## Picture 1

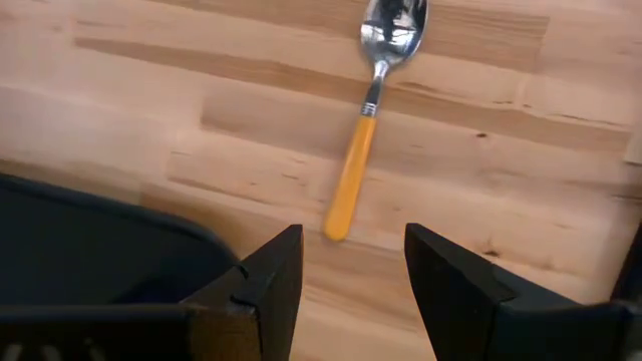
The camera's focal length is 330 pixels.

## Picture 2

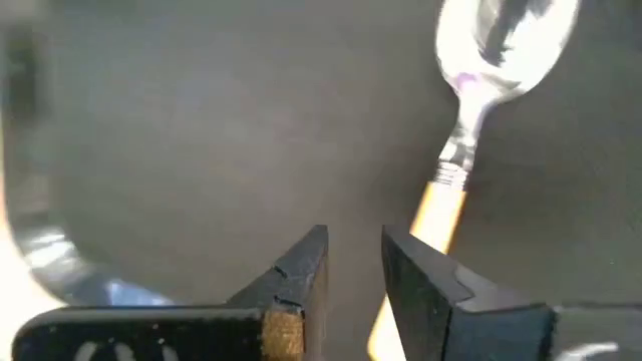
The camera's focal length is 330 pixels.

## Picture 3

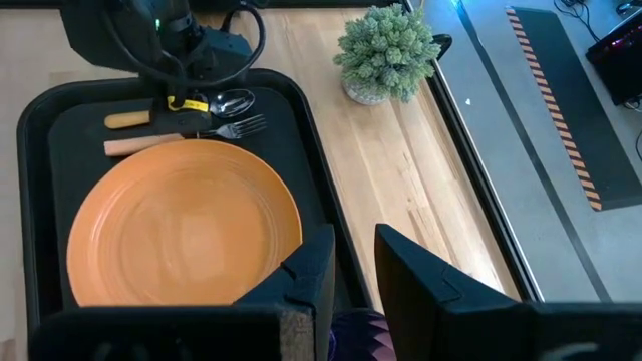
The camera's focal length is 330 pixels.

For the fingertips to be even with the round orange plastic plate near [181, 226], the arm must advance 259 millimeters.
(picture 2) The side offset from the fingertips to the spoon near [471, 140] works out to 52 millimeters right.
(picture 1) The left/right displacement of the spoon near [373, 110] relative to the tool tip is 22 millimeters right.
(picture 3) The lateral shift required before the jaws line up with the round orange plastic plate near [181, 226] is 192 millimeters left.
